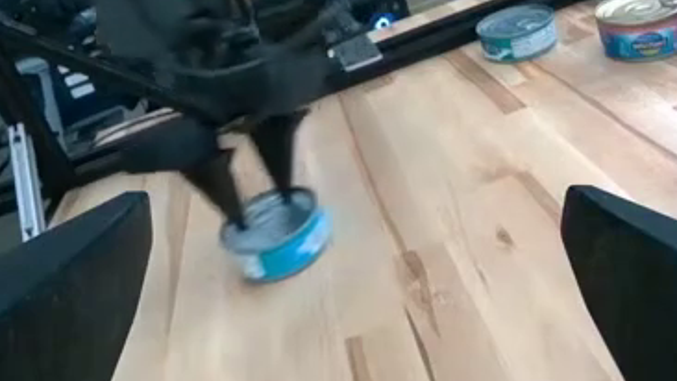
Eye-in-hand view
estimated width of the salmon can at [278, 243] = 8 centimetres
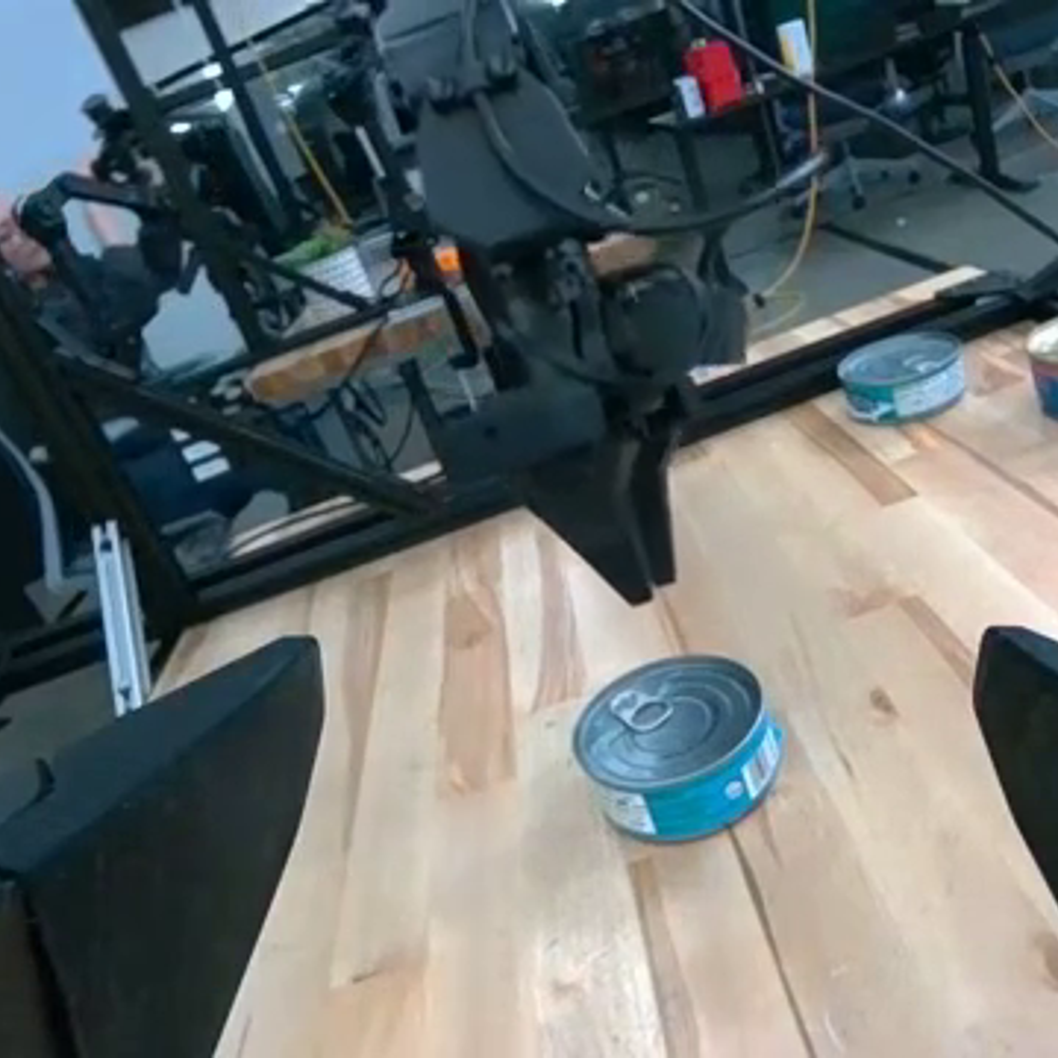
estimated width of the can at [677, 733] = 8 centimetres
